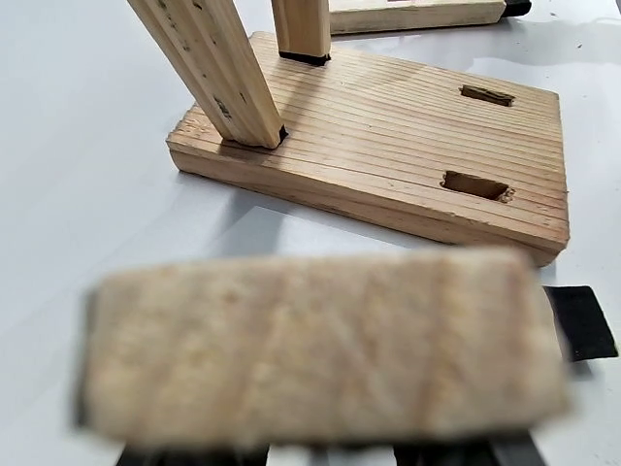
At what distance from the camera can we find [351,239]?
0.589 feet

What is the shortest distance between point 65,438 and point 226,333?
13.3cm

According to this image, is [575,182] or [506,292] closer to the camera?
[506,292]

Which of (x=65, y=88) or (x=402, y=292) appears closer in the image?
(x=402, y=292)

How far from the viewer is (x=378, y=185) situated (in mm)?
169

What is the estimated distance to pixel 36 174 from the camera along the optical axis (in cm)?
20.4

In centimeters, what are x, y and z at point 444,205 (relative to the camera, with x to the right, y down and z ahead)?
(7.0, -2.6, 16.5)

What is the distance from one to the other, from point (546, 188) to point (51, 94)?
14.84 inches

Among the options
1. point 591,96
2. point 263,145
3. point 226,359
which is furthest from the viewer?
point 591,96

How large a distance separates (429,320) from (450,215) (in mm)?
119

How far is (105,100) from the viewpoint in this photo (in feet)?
0.79

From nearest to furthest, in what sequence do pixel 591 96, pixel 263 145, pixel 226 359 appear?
pixel 226 359
pixel 263 145
pixel 591 96

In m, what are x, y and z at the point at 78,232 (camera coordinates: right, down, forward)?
(-0.149, -0.012, 0.182)

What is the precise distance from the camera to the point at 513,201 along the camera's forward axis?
0.550ft

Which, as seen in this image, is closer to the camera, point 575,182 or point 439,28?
point 575,182

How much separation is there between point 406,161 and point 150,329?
0.16m

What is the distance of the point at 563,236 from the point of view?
15.8 cm

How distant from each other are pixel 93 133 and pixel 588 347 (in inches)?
13.07

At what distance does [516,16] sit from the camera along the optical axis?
0.28 metres

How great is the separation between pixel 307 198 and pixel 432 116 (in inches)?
4.04

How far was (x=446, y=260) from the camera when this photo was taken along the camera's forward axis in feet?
0.23

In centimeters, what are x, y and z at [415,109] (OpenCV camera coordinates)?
(6.6, -9.7, 20.1)

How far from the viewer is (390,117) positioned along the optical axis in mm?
196
